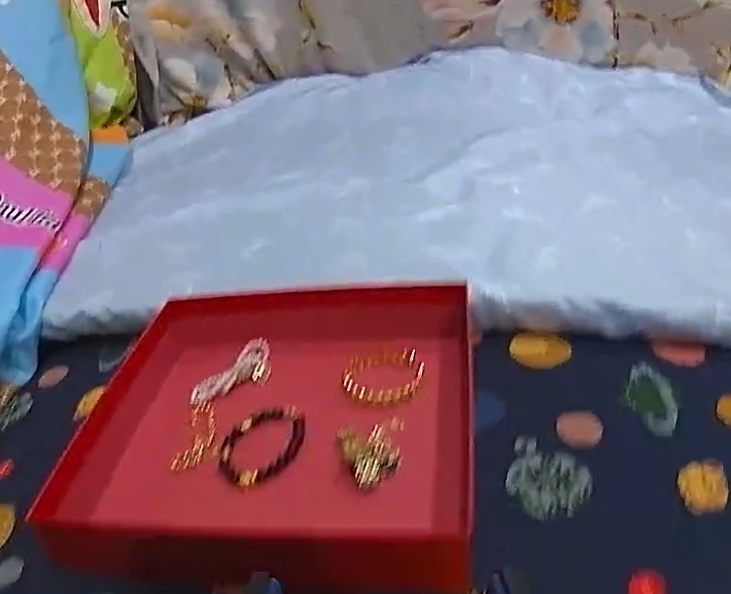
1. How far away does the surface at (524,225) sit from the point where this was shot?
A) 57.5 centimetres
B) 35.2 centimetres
A
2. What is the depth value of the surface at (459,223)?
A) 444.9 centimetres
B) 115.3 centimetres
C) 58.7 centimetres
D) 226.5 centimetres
C
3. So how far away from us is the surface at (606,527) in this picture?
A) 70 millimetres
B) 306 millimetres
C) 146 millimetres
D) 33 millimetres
B
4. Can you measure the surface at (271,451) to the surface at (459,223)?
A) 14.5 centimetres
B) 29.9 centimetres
B
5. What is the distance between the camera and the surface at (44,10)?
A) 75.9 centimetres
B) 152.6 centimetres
A
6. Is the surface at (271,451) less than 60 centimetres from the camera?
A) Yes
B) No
A
